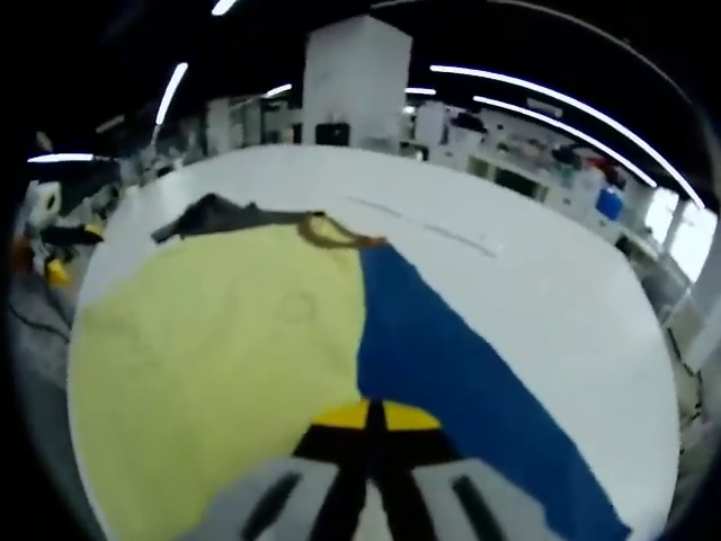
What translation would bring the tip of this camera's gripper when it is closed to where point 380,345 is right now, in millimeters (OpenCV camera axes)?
(-4, -17, 45)

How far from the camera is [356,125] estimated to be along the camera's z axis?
2.27m

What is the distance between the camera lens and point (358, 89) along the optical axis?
199.1cm

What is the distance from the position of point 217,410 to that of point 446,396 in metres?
0.16

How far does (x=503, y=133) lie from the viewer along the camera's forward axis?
424.7 cm

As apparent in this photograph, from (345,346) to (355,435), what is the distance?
0.10 metres

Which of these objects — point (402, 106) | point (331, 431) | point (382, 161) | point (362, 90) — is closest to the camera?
point (331, 431)

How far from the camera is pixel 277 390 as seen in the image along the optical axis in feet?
0.46

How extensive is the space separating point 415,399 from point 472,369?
2.11 inches

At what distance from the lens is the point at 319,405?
0.446 feet

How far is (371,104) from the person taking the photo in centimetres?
220.6

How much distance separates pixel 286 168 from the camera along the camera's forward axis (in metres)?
0.66

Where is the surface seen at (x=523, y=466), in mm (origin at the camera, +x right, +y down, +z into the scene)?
(101, 115, 101)

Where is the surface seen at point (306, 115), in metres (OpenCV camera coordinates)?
(-0.841, -2.344, 2.393)

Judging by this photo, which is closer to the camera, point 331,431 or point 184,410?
point 331,431

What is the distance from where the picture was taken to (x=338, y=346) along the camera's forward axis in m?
0.17

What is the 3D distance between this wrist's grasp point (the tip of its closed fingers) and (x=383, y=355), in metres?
0.04

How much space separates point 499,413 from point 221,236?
0.39 meters

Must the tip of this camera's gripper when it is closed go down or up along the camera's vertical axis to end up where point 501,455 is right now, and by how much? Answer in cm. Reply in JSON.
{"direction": "down", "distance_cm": 5.1}

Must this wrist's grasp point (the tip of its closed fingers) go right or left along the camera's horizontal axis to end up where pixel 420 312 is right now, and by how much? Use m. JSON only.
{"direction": "right", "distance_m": 0.032}

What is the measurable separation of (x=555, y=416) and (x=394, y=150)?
325.5 cm

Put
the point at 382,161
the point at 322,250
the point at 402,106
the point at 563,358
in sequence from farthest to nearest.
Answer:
the point at 402,106
the point at 382,161
the point at 322,250
the point at 563,358

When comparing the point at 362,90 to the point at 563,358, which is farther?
the point at 362,90

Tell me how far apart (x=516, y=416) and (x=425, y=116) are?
8.235 ft

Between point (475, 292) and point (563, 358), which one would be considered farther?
point (475, 292)

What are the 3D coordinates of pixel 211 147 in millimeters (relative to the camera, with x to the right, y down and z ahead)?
(-3636, -3340, 3713)

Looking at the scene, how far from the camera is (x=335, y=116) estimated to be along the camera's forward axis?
2.09 meters
